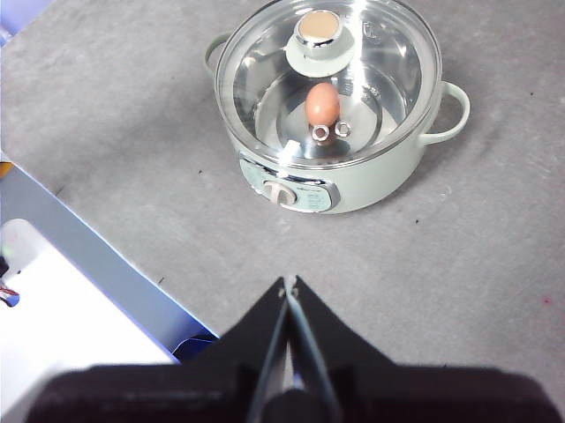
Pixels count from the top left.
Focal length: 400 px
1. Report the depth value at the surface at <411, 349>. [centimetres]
43.7
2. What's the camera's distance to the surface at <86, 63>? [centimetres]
67.5
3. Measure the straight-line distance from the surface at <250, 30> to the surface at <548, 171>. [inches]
15.8
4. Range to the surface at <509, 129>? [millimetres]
517
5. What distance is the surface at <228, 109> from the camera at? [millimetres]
439
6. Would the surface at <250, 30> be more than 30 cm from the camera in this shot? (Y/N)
Y
